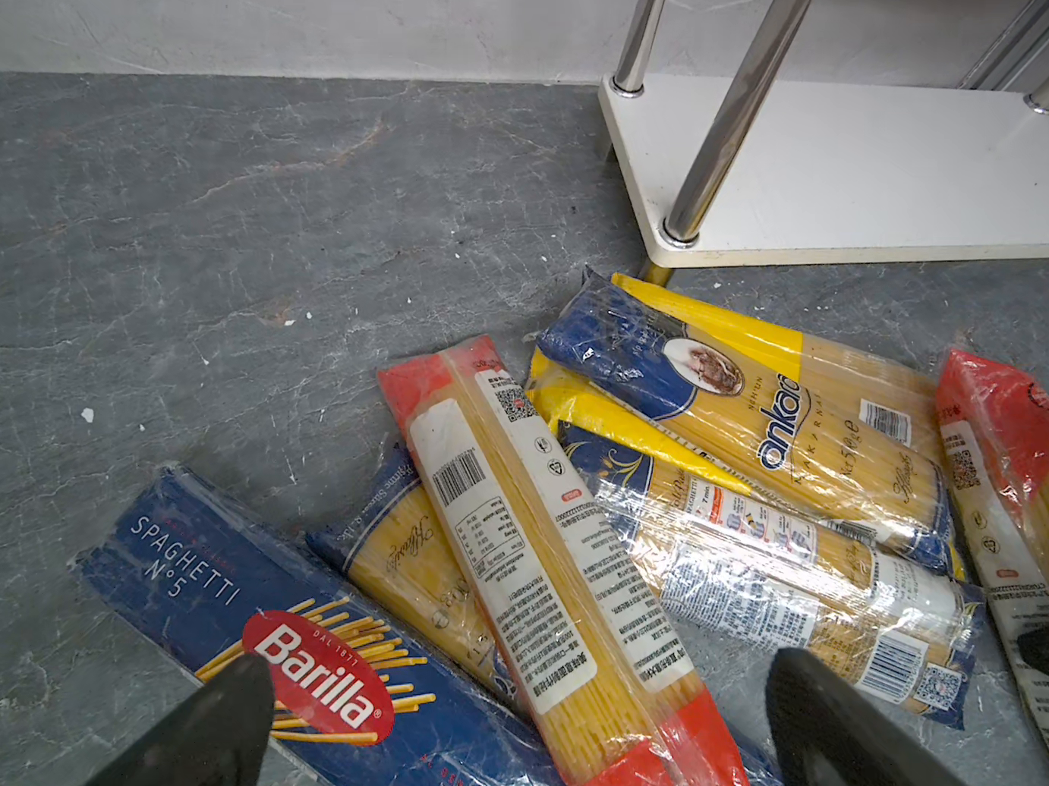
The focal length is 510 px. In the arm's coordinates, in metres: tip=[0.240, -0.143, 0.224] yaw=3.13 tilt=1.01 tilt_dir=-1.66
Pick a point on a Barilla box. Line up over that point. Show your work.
Barilla box: pixel (440, 766)
Where the gripper would land: (472, 711)
Error right in the image ~ -0.013 m
Error up in the image ~ -0.020 m
Image right, in the arm's axes = (cos(yaw), sin(yaw)) = (cos(3.13), sin(3.13)) = (-1.000, 0.012)
Image up, in the arm's axes = (-sin(yaw), cos(yaw)) = (-0.012, -1.000)
Move = error right * image right + error up * image up = -0.013 * (-1.000, 0.012) + (-0.020) * (-0.012, -1.000) = (0.013, 0.020) m
Target = tip + move = (0.240, -0.143) + (0.013, 0.020) = (0.253, -0.123) m
Length of the move = sqrt(0.013**2 + 0.020**2) = 0.024 m
Lined up already (within 0.02 m)? 0.024 >= 0.02, so no
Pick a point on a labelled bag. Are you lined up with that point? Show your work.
Labelled bag: pixel (769, 580)
Where the gripper would land: (472, 711)
Error right in the image ~ 0.171 m
Error up in the image ~ 0.061 m
Image right, in the arm's axes = (cos(yaw), sin(yaw)) = (cos(3.13), sin(3.13)) = (-1.000, 0.012)
Image up, in the arm's axes = (-sin(yaw), cos(yaw)) = (-0.012, -1.000)
Move = error right * image right + error up * image up = 0.171 * (-1.000, 0.012) + 0.061 * (-0.012, -1.000) = (-0.172, -0.059) m
Target = tip + move = (0.240, -0.143) + (-0.172, -0.059) = (0.068, -0.202) m
Length of the move = sqrt((-0.172)**2 + (-0.059)**2) = 0.182 m
Lined up (within 0.02 m)? 0.182 >= 0.02, so no
